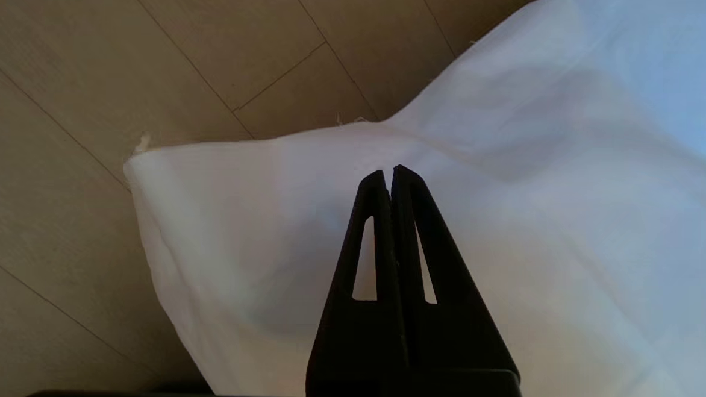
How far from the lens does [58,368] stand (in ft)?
2.091

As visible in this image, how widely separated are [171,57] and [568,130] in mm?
561

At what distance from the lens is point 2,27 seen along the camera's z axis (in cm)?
50.2

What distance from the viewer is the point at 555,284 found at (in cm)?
14.4

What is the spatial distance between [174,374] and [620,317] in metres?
0.740

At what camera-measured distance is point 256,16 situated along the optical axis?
590 millimetres

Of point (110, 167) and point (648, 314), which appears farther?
point (110, 167)

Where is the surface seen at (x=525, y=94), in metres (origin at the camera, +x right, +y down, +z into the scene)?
(0.077, -0.046, 0.174)

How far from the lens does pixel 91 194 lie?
1.910 feet

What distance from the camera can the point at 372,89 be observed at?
0.684 m

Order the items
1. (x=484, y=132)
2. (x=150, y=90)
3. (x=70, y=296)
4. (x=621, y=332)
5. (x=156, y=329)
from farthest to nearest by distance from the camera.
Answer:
(x=156, y=329) → (x=70, y=296) → (x=150, y=90) → (x=484, y=132) → (x=621, y=332)

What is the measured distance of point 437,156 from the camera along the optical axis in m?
0.154

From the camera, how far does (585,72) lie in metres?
0.182

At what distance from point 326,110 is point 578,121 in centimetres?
53.5

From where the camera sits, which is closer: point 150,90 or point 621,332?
point 621,332

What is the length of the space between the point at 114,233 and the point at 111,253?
1.32 inches

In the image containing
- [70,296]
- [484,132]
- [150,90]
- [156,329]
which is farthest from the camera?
[156,329]

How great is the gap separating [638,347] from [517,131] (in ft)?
0.295

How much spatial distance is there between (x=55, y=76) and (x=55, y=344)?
414mm

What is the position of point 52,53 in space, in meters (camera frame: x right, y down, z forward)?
(-0.399, -0.193, 0.523)

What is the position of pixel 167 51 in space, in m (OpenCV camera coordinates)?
(-0.264, -0.210, 0.562)

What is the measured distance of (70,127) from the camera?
551 mm

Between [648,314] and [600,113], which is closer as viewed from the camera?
[648,314]
